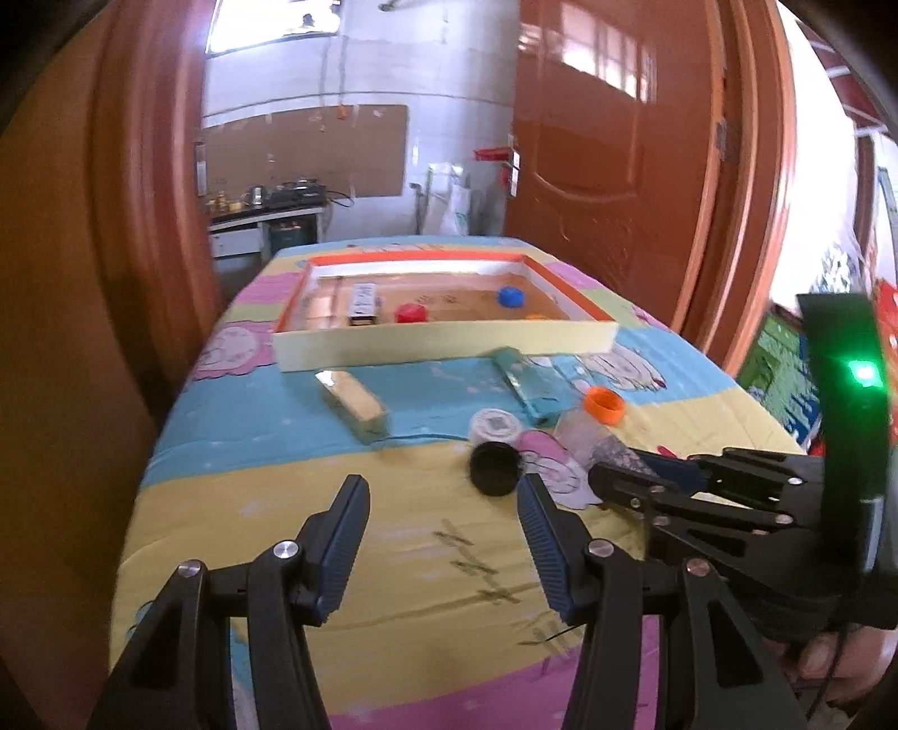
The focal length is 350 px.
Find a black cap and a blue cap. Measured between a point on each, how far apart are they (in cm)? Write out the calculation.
Black cap: pixel (497, 465), depth ≈ 17.4 cm
Blue cap: pixel (509, 295), depth ≈ 36.0 cm
Gap across the image ≈ 15.0 cm
Depth gap = 36.0 - 17.4 = 18.6 cm
Total distance = sqrt(gap across the image^2 + depth gap^2) = sqrt(15.0^2 + 18.6^2) = 23.9 cm
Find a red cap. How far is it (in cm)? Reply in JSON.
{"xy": [409, 313], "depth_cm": 31.0}
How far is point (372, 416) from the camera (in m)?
0.190
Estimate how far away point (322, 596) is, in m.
0.068
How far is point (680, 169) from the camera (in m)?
0.472
